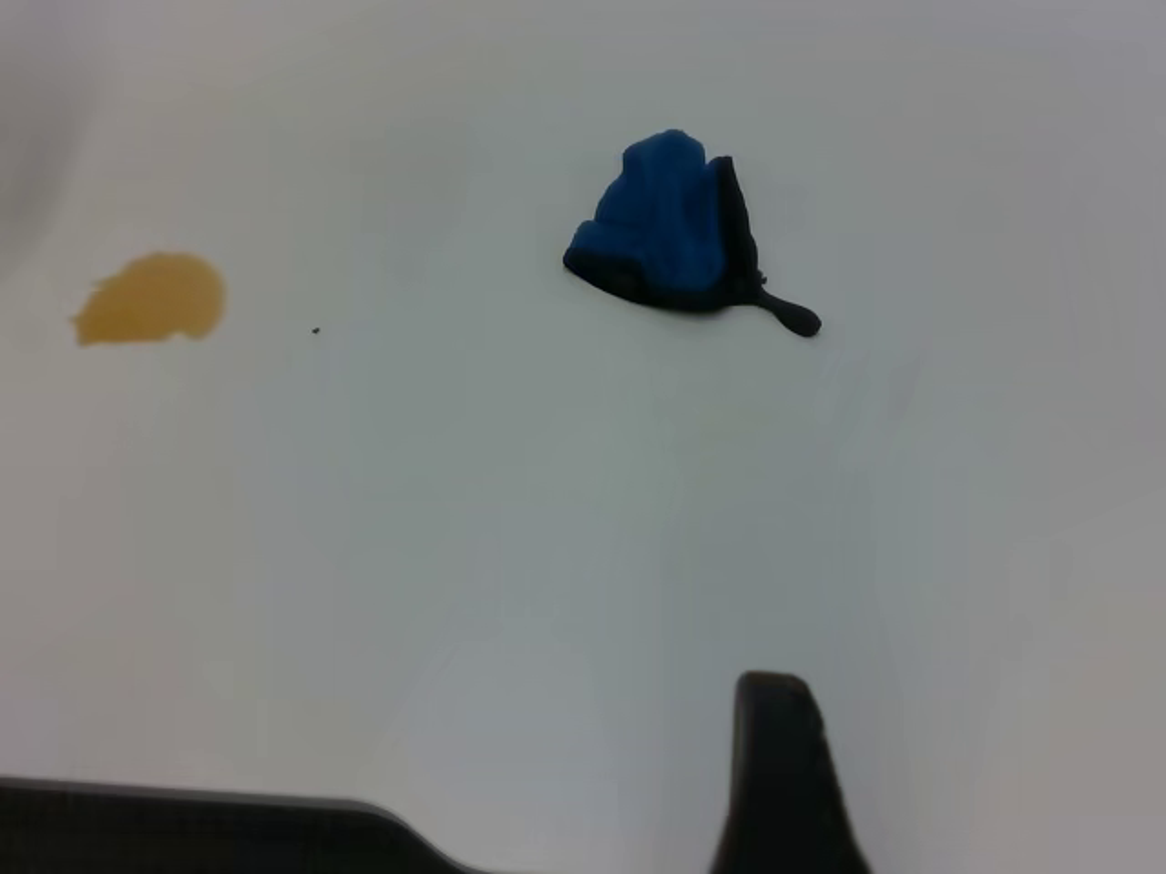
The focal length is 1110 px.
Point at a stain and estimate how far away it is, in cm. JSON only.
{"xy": [153, 301], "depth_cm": 61.0}
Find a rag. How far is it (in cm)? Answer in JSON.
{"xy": [665, 226], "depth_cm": 59.9}
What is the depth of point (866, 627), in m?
0.49
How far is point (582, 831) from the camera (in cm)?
45.0
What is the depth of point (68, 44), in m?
0.73
